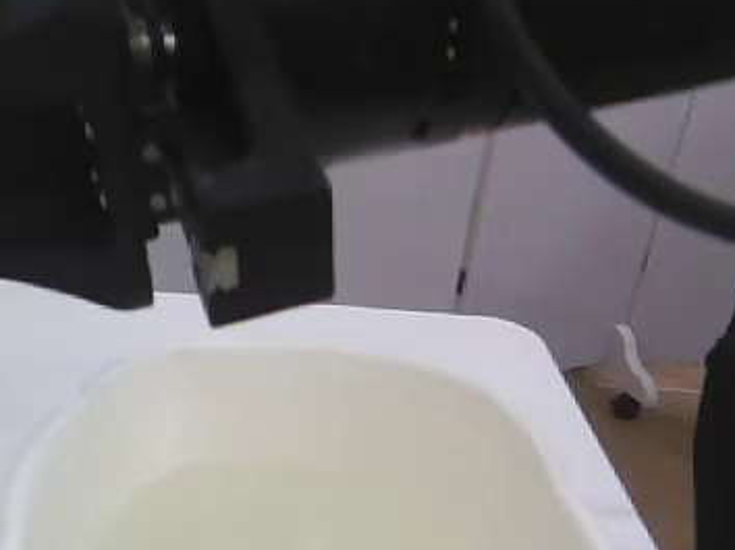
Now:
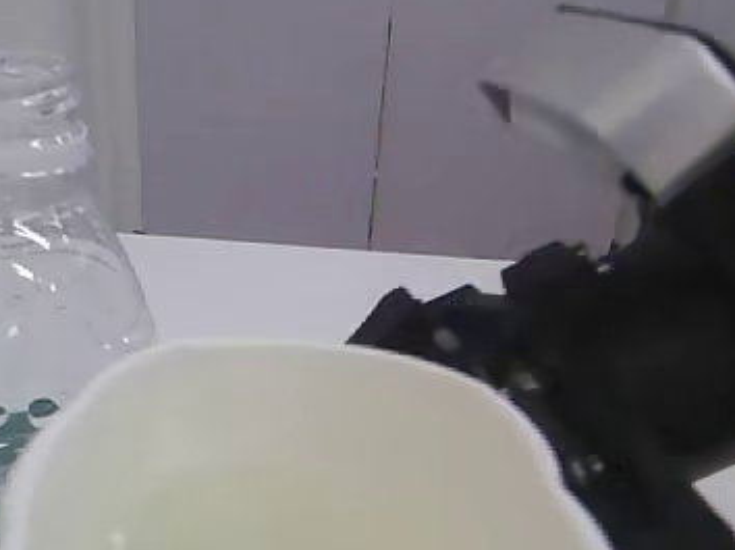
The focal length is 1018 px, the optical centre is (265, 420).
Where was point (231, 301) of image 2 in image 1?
[33, 341]
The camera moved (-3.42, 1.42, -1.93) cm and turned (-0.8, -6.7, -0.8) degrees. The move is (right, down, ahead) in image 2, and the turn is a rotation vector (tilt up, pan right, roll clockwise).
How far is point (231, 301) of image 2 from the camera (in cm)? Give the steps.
Same point in image 1: (33, 341)
Lens distortion: small
Corrected for the turn = (33, 341) rotated by (0.8, 6.7, 0.8) degrees = (157, 326)
Parallax in x = 157 - 231 = -74 px
Pixels from centre = 157 - 265 = -108 px
Depth = (focal length · move right - pixels from centre · move ahead) / parallax = (1018 · (-3.42) - (-108) · (-1.93)) / (-74) = (-3481.56 - 208.44) / (-74) = -3690 / (-74) = 49.9 cm
